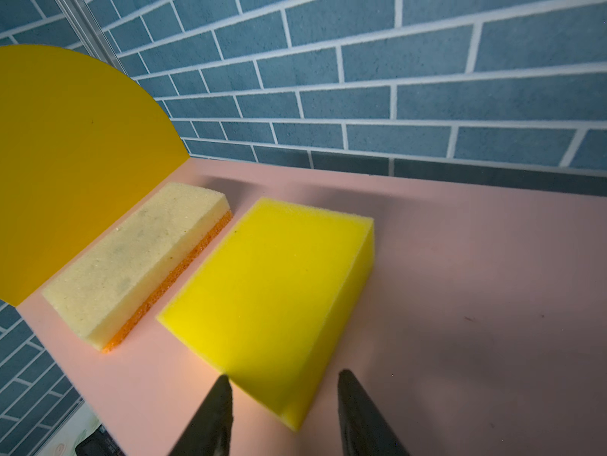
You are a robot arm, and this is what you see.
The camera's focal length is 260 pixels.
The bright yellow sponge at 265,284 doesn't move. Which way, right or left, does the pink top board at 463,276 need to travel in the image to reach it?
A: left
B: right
A
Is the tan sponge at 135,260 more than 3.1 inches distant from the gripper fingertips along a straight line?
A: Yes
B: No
A
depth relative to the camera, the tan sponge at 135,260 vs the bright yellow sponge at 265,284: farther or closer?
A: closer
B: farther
B
